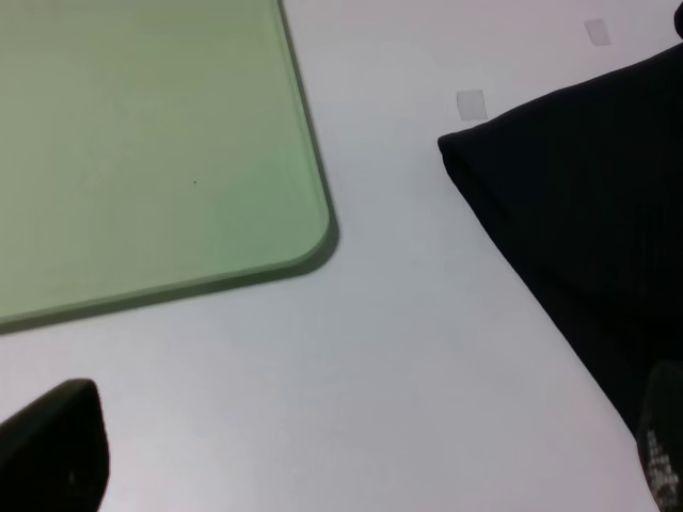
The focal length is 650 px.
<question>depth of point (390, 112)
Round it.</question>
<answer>47 cm from the camera.</answer>
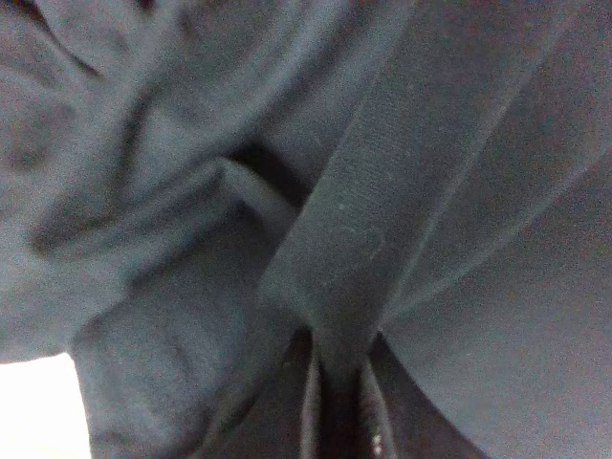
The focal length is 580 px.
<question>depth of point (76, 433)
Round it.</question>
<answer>20 cm from the camera.</answer>
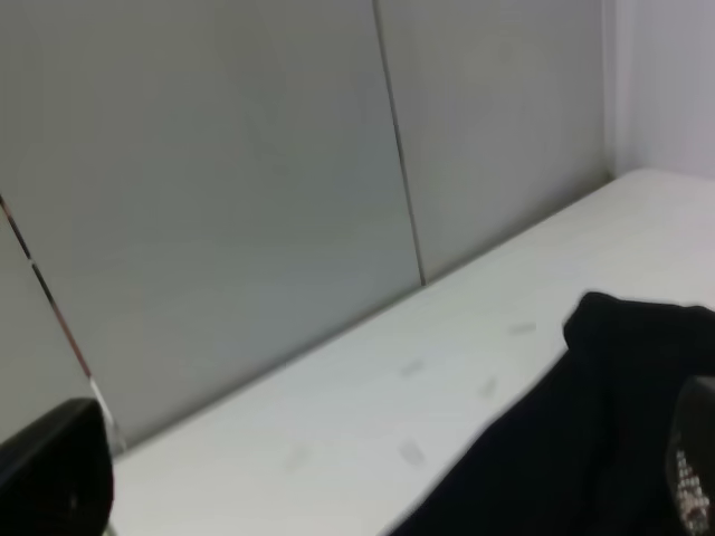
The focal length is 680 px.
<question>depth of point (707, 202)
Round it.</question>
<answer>81 cm from the camera.</answer>
